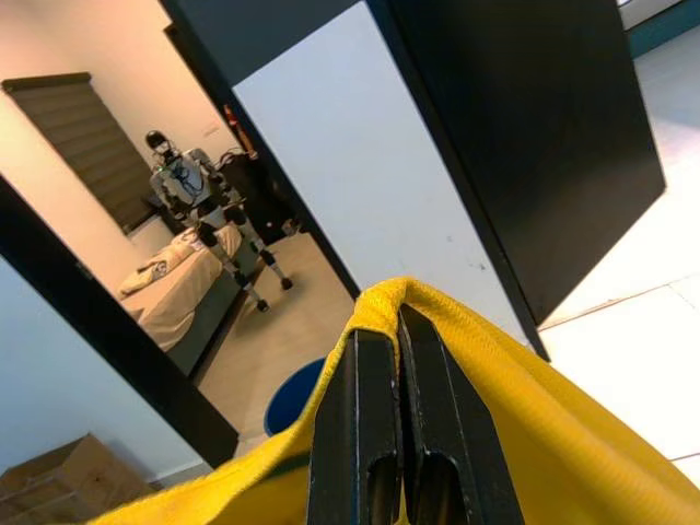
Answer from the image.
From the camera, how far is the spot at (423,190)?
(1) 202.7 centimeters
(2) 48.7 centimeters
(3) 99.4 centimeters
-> (3)
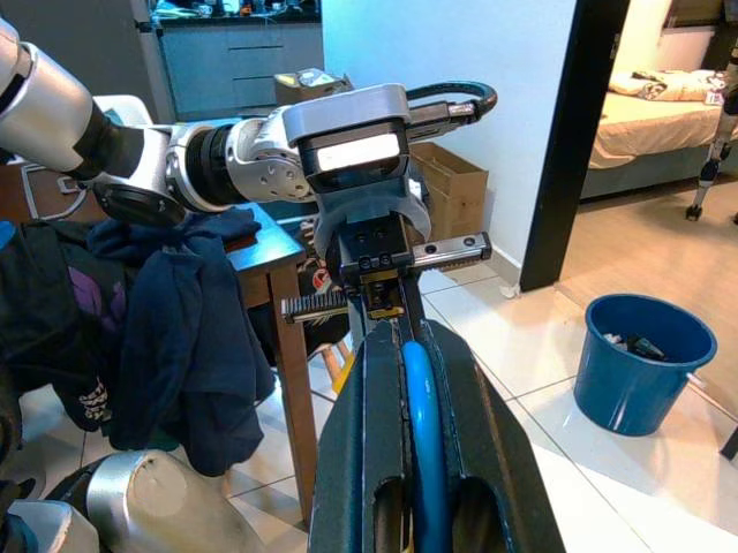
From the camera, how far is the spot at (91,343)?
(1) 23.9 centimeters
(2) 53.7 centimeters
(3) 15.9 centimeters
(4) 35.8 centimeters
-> (2)
